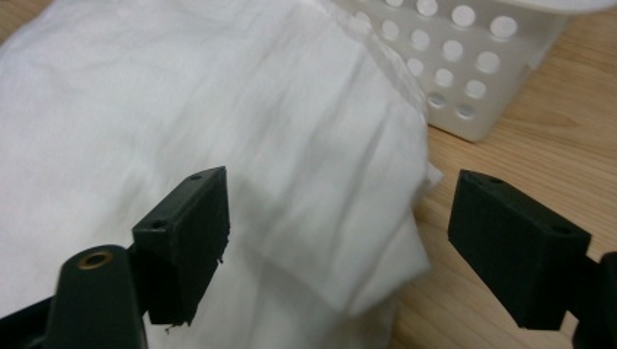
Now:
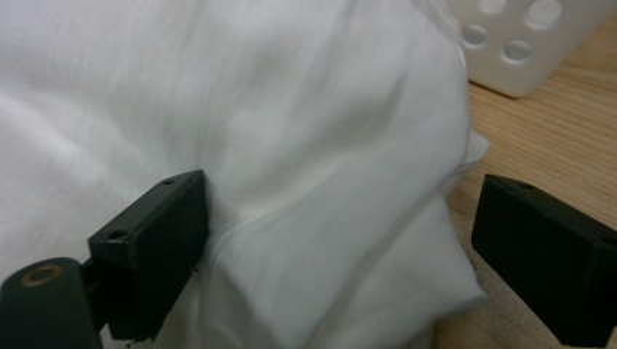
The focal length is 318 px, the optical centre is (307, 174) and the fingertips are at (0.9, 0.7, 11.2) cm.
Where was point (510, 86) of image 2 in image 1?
[467, 133]
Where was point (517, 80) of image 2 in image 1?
[472, 129]
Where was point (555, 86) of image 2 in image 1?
[503, 134]
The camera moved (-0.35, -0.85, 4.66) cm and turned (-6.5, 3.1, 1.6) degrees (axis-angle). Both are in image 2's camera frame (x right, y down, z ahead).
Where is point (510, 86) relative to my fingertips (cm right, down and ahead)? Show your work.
Match in image 1: (467, 133)
Lens distortion: small
Corrected for the turn = (467, 133) rotated by (6.5, -3.1, -1.6) degrees = (447, 93)
Parallax in x = 447 - 510 = -63 px
Pixels from centre = 447 - 307 = 140 px
Depth = (focal length × move right - pixels from centre × move ahead) / parallax = (318 × (-0.35) - 140 × 4.66) / (-63) = (-111.3 - 652.4) / (-63) = -763.7 / (-63) = 12.1 cm
Right of the camera = (x - centre x) × depth / focal length = (510 - 307) × 12.1 / 318 = 7.7 cm
Down from the camera = (y - centre y) × depth / focal length = (86 - 174) × 12.1 / 318 = -3.3 cm
Offset = (right, down, depth) - fingertips = (7.7, -3.3, 12.1) - (0.9, 0.7, 11.2) = (6.8, -4.0, 0.9) cm
Between the fingers? no
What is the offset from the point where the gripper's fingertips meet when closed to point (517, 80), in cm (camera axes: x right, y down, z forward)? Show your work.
Match in image 1: (472, 129)
Lens distortion: small
Corrected for the turn = (472, 129) rotated by (6.5, -3.1, -1.6) degrees = (452, 89)
Parallax in x = 452 - 517 = -65 px
Pixels from centre = 452 - 307 = 145 px
Depth = (focal length × move right - pixels from centre × move ahead) / parallax = (318 × (-0.35) - 145 × 4.66) / (-65) = (-111.3 - 675.7) / (-65) = -787 / (-65) = 12.1 cm
Right of the camera = (x - centre x) × depth / focal length = (517 - 307) × 12.1 / 318 = 8.0 cm
Down from the camera = (y - centre y) × depth / focal length = (80 - 174) × 12.1 / 318 = -3.6 cm
Offset = (right, down, depth) - fingertips = (8.0, -3.6, 12.1) - (0.9, 0.7, 11.2) = (7.1, -4.3, 0.9) cm
Between the fingers? no
